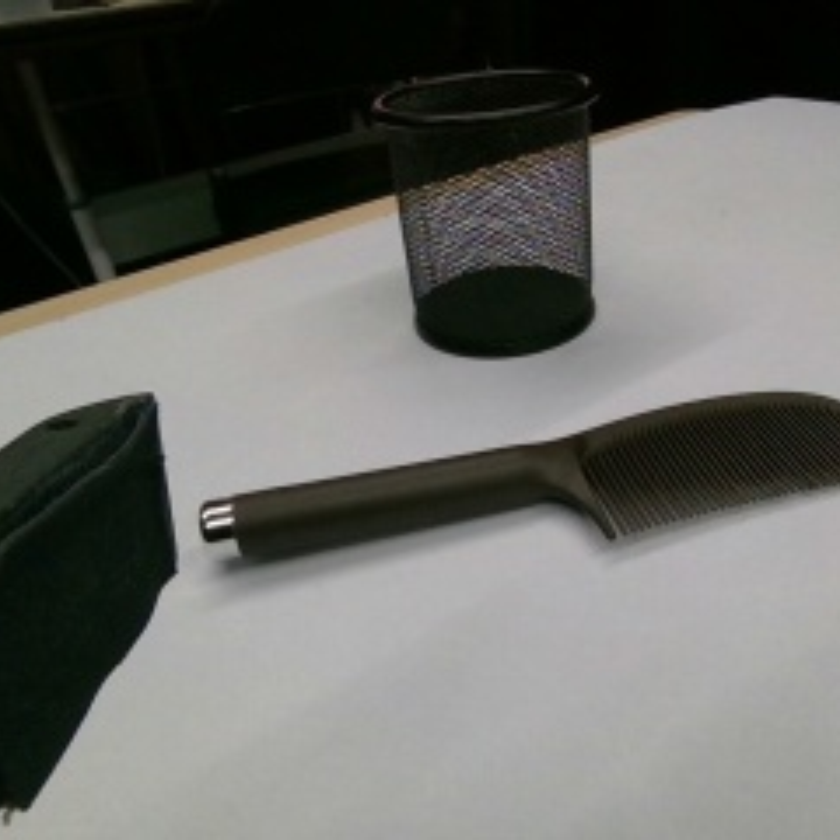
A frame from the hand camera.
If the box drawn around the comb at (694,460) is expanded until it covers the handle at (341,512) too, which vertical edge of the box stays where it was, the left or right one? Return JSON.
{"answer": "right"}
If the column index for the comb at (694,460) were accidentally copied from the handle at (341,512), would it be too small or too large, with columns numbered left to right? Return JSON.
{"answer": "too small"}
